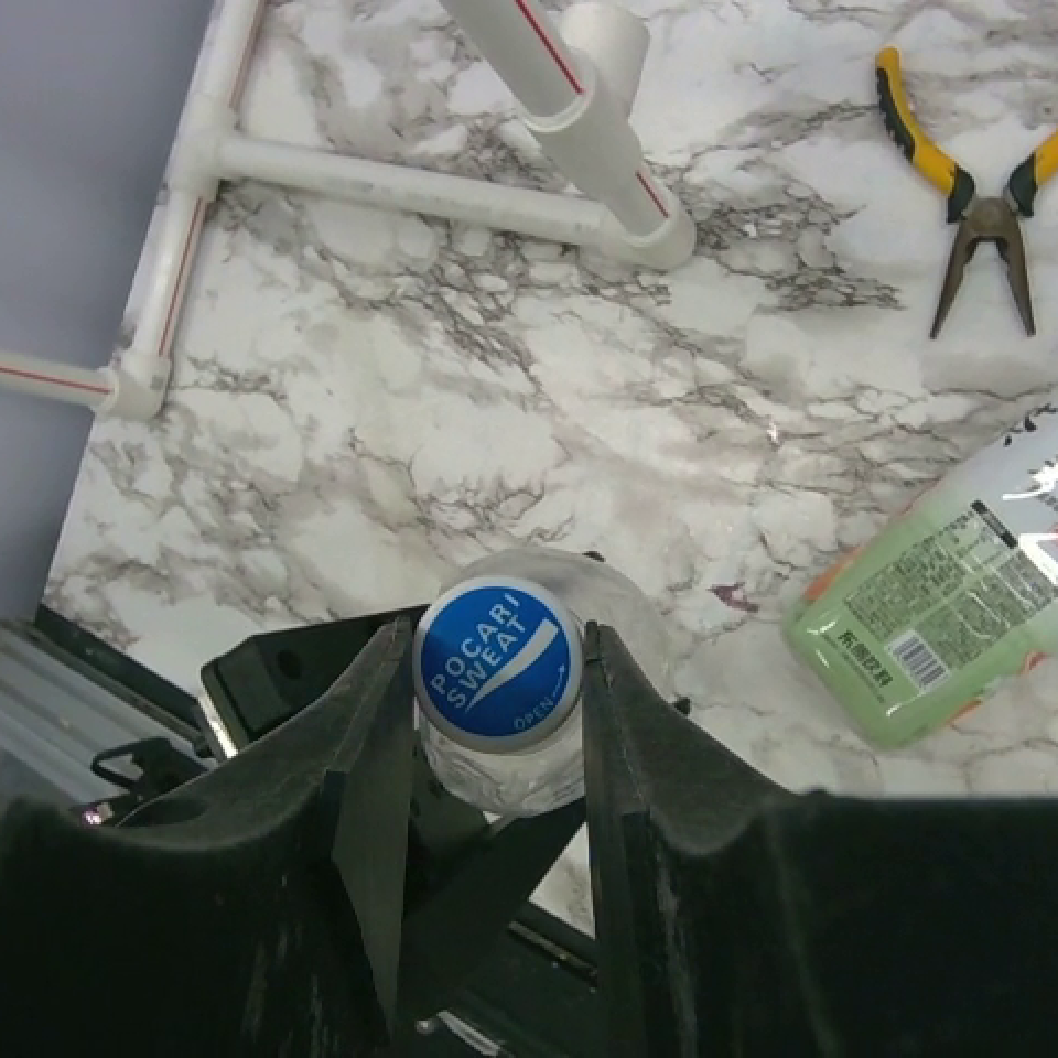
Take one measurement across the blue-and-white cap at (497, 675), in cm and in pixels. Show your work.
True span ≈ 2.9 cm
Edge pixels: (497, 576), (497, 750)
Span in pixels = 750 − 576 = 174 px
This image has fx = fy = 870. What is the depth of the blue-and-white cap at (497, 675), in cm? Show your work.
Distance = focal length × true span / span in pixels = 870 × 2.9 / 174 = 14.5 cm
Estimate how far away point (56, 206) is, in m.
0.643
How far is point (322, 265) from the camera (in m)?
0.593
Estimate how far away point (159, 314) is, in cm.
62.9
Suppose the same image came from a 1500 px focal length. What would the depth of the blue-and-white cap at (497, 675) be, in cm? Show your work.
Distance = focal length × true span / span in pixels = 1500 × 2.9 / 174 = 25.0 cm
